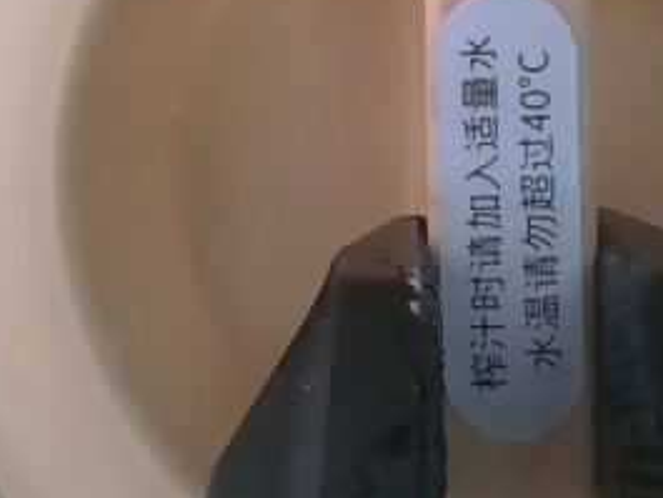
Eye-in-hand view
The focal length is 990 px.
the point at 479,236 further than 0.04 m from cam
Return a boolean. True
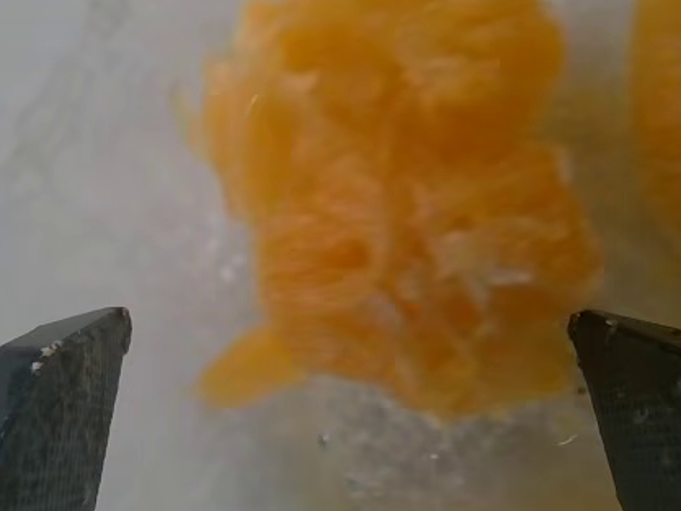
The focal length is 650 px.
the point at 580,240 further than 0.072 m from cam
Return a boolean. True
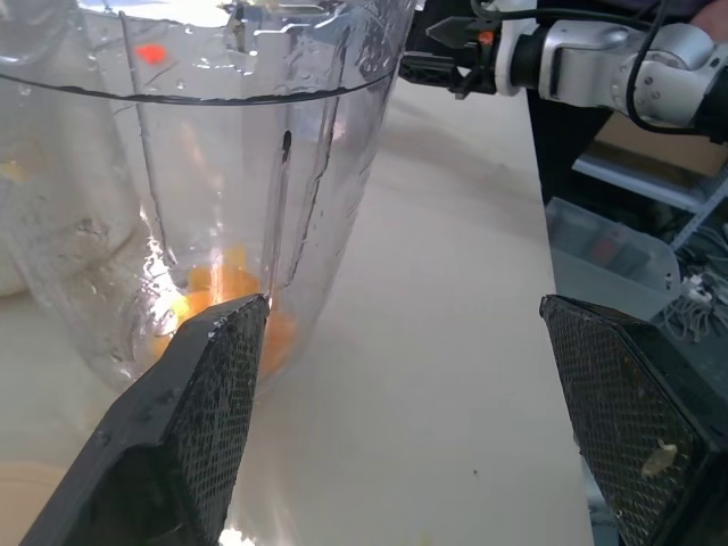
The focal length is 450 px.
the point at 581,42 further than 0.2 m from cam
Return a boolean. True
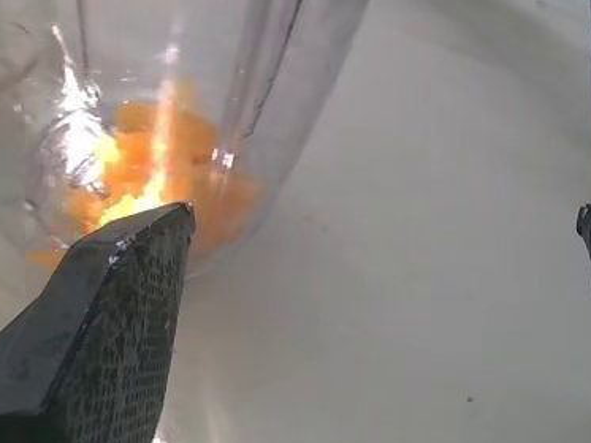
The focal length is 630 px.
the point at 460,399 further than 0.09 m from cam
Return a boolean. True
